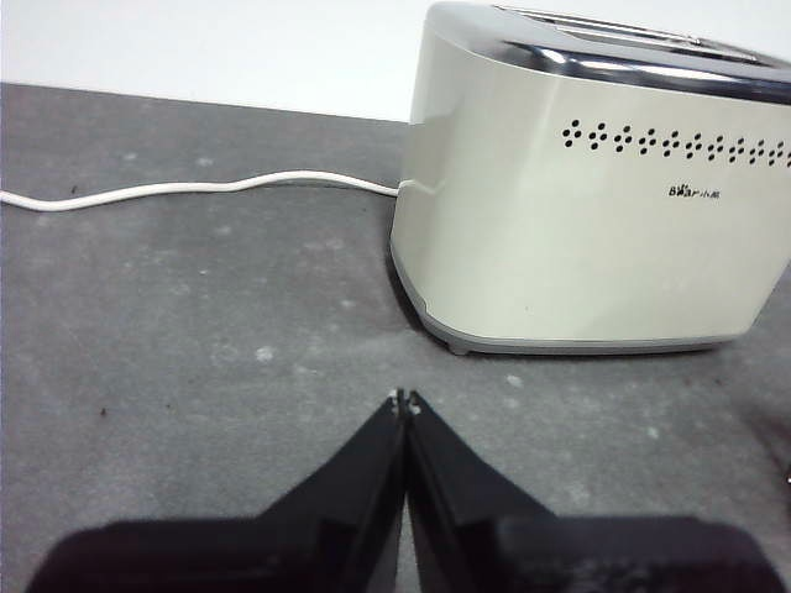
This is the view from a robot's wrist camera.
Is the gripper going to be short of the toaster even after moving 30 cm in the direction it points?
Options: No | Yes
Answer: No
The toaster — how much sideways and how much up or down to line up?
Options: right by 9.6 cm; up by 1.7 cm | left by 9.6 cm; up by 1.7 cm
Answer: right by 9.6 cm; up by 1.7 cm
